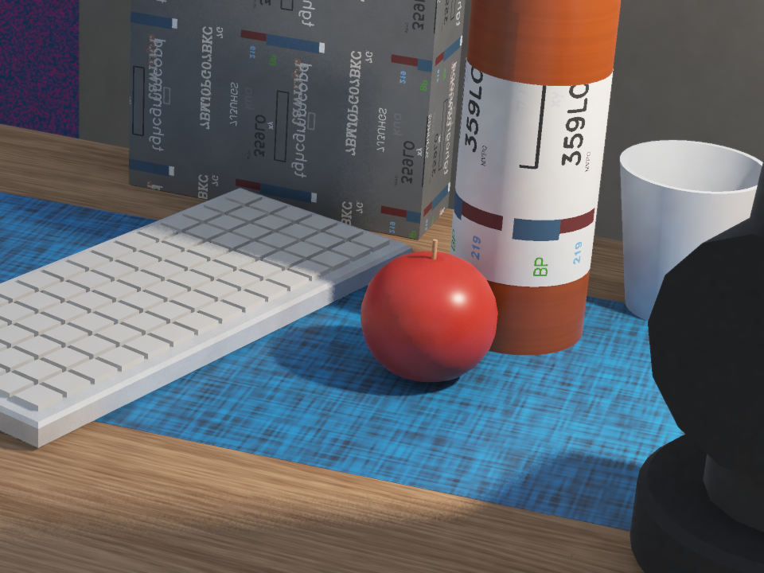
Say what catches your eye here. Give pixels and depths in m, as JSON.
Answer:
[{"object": "keyboard", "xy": [167, 305], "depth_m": 1.030}]

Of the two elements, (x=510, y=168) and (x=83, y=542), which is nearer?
(x=83, y=542)

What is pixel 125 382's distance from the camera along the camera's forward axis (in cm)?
95.4

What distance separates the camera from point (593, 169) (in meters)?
1.015

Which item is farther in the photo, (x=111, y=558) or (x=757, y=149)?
(x=757, y=149)

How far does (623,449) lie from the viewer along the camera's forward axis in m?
0.952

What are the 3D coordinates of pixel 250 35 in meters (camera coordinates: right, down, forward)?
(-0.078, -0.149, 1.164)

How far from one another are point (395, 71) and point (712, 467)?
0.388 metres

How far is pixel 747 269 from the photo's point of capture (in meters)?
0.767

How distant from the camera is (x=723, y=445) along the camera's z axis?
798 millimetres

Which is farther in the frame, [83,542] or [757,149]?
[757,149]

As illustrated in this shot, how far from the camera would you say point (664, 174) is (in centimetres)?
111.5

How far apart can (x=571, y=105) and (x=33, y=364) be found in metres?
0.297

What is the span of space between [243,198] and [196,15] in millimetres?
113

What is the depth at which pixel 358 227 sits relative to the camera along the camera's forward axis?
1.187m

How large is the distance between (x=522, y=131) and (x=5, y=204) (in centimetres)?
36.0

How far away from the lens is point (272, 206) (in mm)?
1166

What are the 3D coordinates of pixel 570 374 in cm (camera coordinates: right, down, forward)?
(9.8, 4.6, 102.3)
